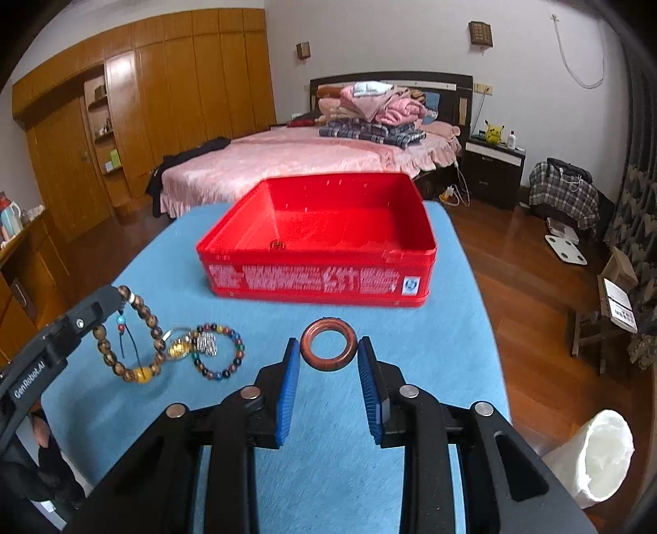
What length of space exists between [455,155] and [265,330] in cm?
200.0

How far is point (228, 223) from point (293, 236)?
101mm

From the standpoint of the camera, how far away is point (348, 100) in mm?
1162

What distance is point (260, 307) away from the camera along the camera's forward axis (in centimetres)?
26.4

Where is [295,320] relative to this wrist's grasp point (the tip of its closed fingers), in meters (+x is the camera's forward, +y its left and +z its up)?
(0.117, 0.033, -0.003)

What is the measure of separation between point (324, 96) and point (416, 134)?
893 millimetres

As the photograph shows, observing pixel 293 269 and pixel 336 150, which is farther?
pixel 336 150

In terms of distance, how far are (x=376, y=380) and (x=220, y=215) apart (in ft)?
1.589

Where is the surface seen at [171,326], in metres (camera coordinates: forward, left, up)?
(0.248, 0.182, -0.053)

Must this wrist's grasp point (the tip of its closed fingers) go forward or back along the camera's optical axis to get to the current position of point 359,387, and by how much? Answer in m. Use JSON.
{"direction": "forward", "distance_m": 0.057}

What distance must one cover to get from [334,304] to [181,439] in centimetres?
21.1

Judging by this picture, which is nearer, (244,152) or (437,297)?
(437,297)

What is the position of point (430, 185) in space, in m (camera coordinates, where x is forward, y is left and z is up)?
(1.500, -0.679, 0.635)

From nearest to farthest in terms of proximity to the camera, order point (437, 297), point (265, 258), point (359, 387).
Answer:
point (359, 387) → point (265, 258) → point (437, 297)

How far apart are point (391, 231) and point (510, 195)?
1.753 meters

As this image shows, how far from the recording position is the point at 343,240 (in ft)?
1.134

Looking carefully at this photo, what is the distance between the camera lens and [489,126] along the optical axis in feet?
4.294

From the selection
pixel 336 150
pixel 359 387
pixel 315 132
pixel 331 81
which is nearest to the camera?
pixel 359 387

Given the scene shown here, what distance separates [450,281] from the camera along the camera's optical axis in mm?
270

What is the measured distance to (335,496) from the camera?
4.78 inches

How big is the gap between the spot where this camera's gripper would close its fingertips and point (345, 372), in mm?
80

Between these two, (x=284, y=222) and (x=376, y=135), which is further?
(x=376, y=135)

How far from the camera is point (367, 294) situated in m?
0.240

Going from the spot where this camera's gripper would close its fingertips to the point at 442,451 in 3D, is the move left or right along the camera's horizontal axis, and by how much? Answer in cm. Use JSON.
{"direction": "right", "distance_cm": 2.7}

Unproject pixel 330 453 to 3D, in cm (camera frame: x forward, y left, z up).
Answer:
(14.7, -0.1, -12.1)

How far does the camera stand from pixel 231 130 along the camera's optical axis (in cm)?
280.4

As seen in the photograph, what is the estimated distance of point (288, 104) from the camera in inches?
113.10
